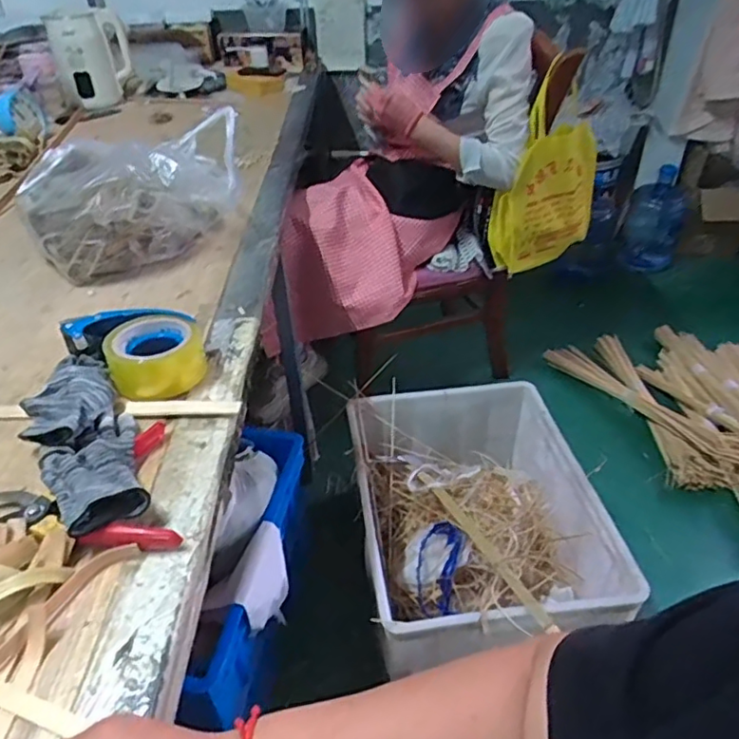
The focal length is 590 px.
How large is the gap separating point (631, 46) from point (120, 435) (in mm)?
1575

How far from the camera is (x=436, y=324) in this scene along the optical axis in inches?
56.21

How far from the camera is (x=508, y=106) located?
44.59 inches

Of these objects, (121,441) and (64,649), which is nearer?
(64,649)

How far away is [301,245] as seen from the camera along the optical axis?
3.972 feet

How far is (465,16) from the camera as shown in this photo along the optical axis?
1055 mm

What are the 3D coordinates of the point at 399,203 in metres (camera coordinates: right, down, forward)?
(0.064, -0.356, 1.268)

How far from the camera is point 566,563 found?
1074mm

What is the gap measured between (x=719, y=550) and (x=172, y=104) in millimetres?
1633

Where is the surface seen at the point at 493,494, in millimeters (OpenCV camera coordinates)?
(227, 229, 1081)

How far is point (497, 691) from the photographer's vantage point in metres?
0.36

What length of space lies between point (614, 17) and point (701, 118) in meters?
1.00

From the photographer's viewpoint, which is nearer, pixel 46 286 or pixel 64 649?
pixel 64 649

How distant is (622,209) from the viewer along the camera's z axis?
2.10m

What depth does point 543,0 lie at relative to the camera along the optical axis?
1670 mm

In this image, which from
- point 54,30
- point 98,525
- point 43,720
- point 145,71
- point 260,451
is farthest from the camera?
point 145,71

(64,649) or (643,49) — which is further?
(643,49)

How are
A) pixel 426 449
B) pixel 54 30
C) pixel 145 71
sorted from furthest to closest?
pixel 145 71, pixel 54 30, pixel 426 449

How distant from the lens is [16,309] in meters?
0.83

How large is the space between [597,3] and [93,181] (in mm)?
1364

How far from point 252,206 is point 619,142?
121.1cm

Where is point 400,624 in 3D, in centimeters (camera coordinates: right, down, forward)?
(4.5, 37.0, 85.6)

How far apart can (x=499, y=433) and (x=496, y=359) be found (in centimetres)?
31.1
